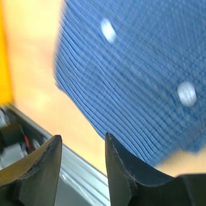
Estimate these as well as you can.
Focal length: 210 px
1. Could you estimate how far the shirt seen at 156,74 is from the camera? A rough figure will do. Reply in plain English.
Measured from the camera, the shirt seen at 156,74 is 18 centimetres away.
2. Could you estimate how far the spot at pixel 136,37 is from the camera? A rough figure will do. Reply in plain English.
Measured from the camera, the spot at pixel 136,37 is 18 centimetres away.
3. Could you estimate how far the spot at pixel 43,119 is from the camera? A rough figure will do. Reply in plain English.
Measured from the camera, the spot at pixel 43,119 is 45 centimetres away.
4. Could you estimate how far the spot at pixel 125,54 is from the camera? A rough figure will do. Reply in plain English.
Measured from the camera, the spot at pixel 125,54 is 19 centimetres away.
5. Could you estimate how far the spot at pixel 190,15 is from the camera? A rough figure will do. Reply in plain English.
Measured from the camera, the spot at pixel 190,15 is 15 centimetres away.
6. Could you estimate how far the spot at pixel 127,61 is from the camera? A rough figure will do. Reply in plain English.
Measured from the camera, the spot at pixel 127,61 is 19 centimetres away.
